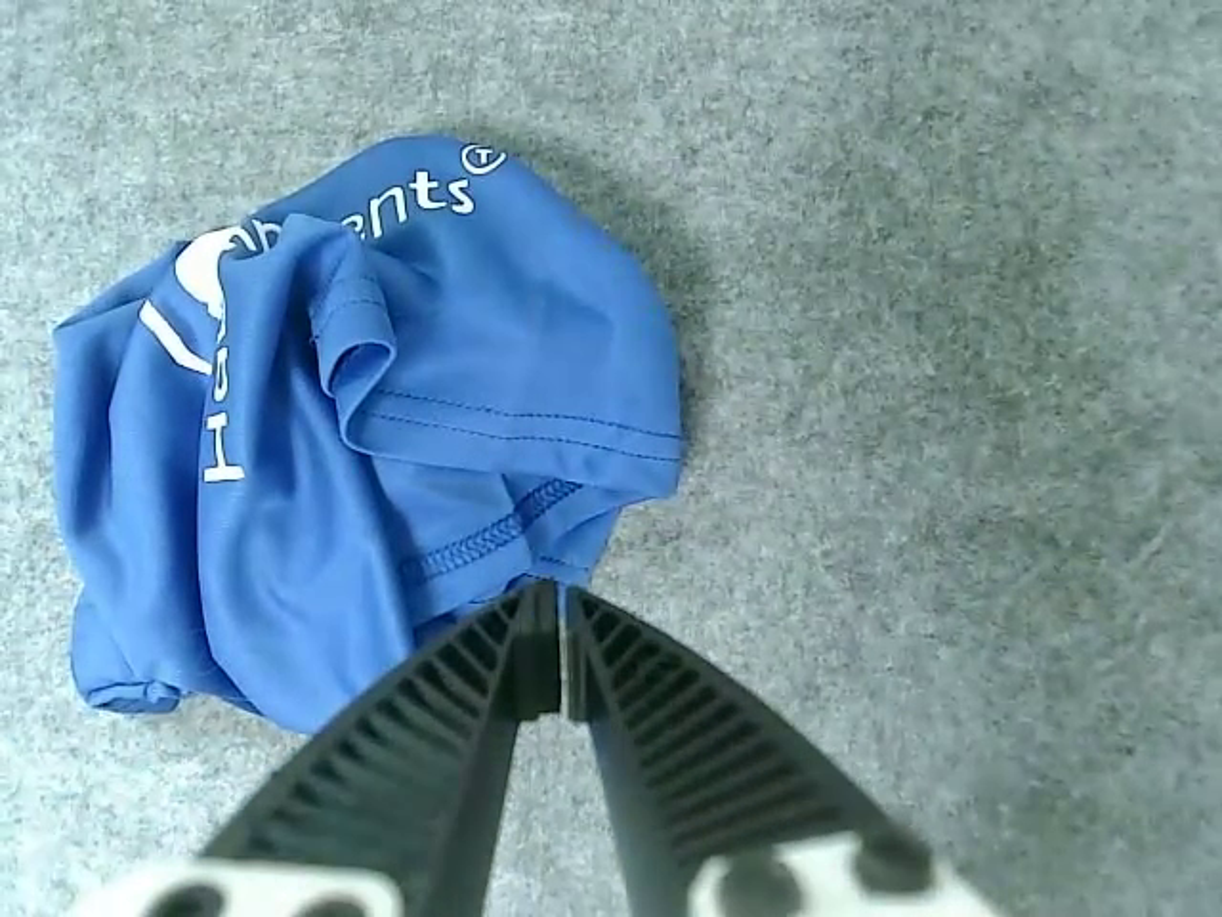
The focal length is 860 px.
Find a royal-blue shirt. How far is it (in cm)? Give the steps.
Position in the image: (361, 402)
Endpoints: (80, 577), (643, 273)
Size in pixels = sqrt((643 - 80)^2 + (577 - 273)^2) = 640 px
Actual size: about 17.9 cm
Distance from the camera = focal length * actual size / size in pixels = 860 * 17.9 / 640 = 24.1 cm
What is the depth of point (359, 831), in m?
0.079
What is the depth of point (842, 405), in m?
0.262
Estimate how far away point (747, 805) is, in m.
0.082
